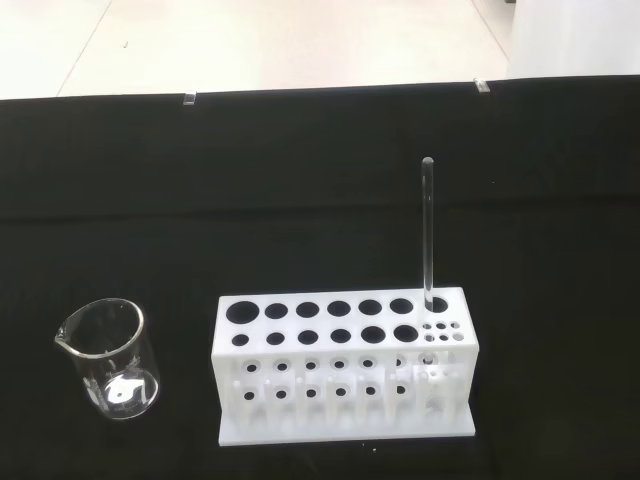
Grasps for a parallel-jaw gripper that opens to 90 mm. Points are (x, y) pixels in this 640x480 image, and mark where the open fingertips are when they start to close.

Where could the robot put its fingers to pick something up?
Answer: [[56, 370], [157, 328]]

